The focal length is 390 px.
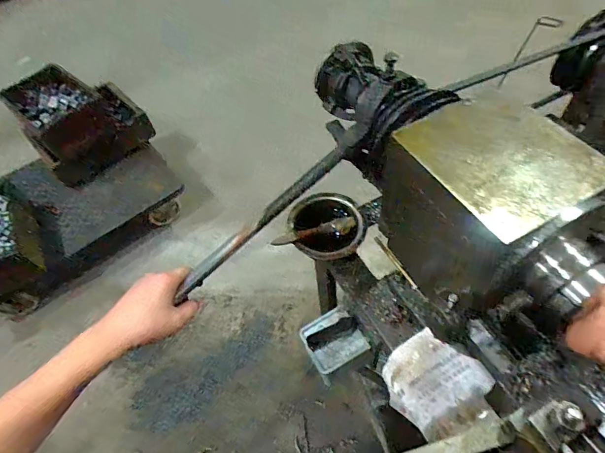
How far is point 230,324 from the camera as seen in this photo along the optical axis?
140.5 cm

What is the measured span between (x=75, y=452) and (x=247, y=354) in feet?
1.816

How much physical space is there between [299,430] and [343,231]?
82.8 centimetres

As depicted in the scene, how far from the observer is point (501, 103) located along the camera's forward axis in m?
0.455

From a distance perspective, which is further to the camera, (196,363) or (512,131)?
(196,363)

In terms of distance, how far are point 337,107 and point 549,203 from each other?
34.3 cm

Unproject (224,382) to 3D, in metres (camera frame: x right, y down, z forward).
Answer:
(-0.260, 0.523, 1.323)

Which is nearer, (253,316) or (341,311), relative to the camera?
(341,311)

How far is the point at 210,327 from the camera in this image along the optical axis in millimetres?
1356

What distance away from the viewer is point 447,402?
0.545 m

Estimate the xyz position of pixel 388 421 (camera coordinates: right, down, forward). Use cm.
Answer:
(19.8, 44.7, 90.5)

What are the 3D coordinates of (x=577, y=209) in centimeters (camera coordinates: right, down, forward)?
(25.3, -1.6, 36.3)

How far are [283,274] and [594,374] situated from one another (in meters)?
1.552

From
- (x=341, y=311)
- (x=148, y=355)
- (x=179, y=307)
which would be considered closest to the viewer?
(x=179, y=307)

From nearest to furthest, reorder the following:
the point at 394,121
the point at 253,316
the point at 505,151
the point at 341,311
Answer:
1. the point at 505,151
2. the point at 394,121
3. the point at 341,311
4. the point at 253,316

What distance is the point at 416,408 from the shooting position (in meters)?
0.571

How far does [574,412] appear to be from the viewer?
0.300 meters

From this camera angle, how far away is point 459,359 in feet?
1.790

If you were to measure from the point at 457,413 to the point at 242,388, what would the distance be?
0.928 metres

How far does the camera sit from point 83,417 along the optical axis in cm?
109.7

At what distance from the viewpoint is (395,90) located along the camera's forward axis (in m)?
0.527

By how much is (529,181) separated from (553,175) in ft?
0.077

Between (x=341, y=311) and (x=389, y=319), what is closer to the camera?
(x=389, y=319)
